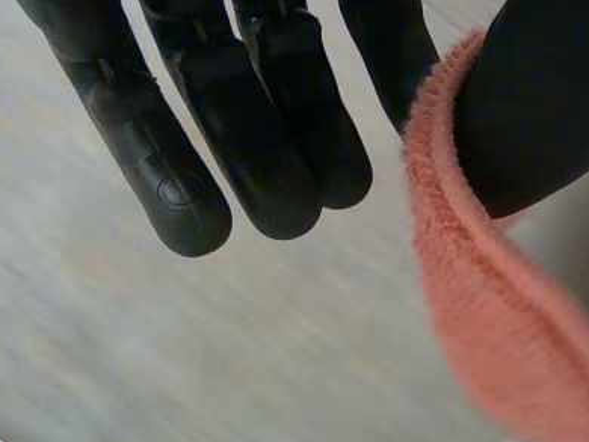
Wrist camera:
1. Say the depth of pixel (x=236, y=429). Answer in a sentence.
In camera coordinates, pixel (x=236, y=429) has a depth of 544 mm.
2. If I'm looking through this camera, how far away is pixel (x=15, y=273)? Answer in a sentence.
Pixel (x=15, y=273) sits 567 mm from the camera.
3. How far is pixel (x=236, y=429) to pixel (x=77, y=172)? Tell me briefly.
Straight-line distance, pixel (x=236, y=429) to pixel (x=77, y=172): 278 mm.
